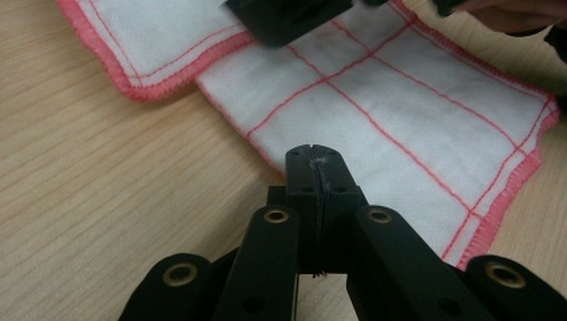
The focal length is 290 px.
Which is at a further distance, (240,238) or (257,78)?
(257,78)

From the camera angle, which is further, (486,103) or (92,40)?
(486,103)

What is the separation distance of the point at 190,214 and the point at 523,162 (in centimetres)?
15.3

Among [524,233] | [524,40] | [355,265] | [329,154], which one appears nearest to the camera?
[355,265]

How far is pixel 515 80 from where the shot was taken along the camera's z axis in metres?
0.16

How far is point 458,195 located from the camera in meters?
0.12

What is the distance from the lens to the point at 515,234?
12.3 centimetres

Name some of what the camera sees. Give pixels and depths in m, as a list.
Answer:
- white cloth (401, 126): 0.135 m

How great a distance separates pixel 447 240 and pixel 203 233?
9.3 cm

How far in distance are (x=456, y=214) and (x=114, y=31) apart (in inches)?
6.23

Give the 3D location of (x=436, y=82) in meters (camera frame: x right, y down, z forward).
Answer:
(0.083, -0.043, 0.157)

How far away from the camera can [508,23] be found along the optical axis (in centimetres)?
12.7

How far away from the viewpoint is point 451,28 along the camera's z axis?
0.634ft

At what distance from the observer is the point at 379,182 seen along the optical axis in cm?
11.6

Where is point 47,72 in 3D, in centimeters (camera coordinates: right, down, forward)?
(-10.4, -3.9, 12.7)

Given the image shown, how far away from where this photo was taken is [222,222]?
0.351 feet

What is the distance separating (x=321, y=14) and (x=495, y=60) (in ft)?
0.49

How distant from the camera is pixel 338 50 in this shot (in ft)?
0.52
